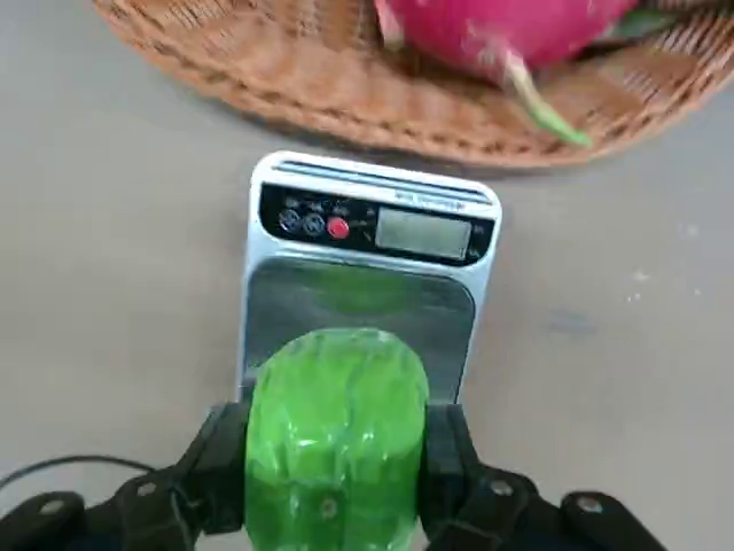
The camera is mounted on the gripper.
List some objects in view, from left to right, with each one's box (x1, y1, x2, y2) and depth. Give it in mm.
brown wicker basket: [94, 0, 734, 168]; 232 mm
silver digital scale: [237, 152, 501, 403]; 266 mm
pink dragon fruit: [375, 0, 637, 145]; 167 mm

